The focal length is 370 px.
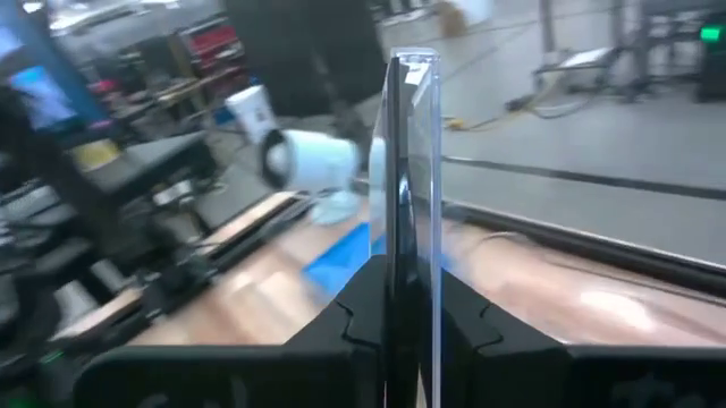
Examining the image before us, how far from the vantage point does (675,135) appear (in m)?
2.085

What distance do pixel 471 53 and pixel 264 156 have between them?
4.032m

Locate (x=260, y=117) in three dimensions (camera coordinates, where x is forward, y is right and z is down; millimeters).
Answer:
(4385, -1245, -1077)

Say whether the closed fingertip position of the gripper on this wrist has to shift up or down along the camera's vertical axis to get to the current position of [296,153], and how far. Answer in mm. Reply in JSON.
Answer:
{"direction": "up", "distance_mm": 104}

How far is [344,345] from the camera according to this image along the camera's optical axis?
0.058 meters

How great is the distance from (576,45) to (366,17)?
6.644ft

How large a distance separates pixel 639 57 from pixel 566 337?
320.4cm

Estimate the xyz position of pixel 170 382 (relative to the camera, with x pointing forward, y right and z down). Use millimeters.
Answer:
(35, -19, 17)

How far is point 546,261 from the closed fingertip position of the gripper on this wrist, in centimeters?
39.8

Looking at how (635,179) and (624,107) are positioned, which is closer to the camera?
(635,179)

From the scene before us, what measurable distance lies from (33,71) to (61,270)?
438 mm

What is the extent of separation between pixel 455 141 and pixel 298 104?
1.973m

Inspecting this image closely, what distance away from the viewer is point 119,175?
1.014 metres

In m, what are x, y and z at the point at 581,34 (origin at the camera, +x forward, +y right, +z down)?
(3.277, 1.942, -1.554)

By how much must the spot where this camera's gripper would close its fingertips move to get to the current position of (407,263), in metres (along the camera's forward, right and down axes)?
(-0.029, -0.001, -0.006)

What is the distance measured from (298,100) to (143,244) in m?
3.755

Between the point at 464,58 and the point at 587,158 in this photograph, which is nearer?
the point at 587,158

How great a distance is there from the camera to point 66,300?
835mm

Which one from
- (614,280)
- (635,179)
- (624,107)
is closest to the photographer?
(614,280)

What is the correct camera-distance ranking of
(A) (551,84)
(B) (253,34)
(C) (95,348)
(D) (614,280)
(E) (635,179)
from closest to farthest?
(D) (614,280)
(C) (95,348)
(E) (635,179)
(A) (551,84)
(B) (253,34)

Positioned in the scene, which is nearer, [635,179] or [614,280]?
[614,280]

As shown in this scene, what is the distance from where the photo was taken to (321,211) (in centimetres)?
71.9

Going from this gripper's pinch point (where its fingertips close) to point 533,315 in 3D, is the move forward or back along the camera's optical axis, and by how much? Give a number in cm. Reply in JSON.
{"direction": "forward", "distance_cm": 28.1}

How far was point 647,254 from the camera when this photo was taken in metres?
0.388

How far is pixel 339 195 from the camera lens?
2.320ft

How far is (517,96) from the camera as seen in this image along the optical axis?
3.234 m

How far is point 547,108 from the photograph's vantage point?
9.555ft
